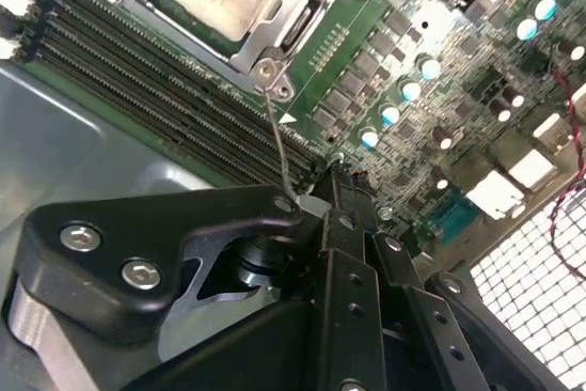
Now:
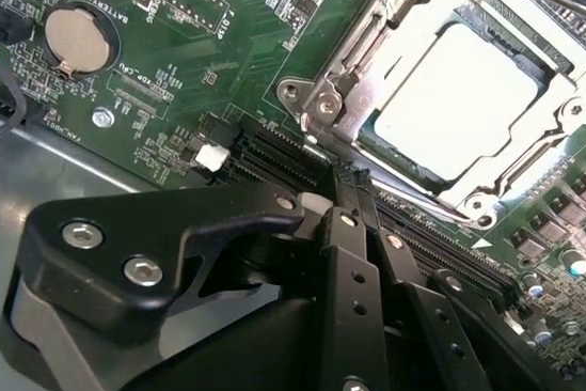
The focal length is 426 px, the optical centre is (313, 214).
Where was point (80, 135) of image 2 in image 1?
out of view
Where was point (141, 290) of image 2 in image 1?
on the gripper
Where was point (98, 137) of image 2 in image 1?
out of view
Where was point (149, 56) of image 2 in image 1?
out of view
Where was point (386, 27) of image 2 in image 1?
out of view
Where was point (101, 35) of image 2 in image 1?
out of view
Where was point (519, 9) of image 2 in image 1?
out of view
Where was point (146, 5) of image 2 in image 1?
out of view
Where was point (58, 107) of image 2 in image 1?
out of view
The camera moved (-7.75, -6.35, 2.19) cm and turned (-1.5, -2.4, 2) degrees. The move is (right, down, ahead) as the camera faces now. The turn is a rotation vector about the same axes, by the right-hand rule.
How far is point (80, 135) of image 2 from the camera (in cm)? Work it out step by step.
Same point in image 1: out of view, so can't triangulate
Depth by eye ≈ 15.8 cm
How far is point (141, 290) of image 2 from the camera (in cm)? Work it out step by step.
Same point in image 1: it moves with the camera, so can't triangulate
Depth by eye ≈ 6.7 cm
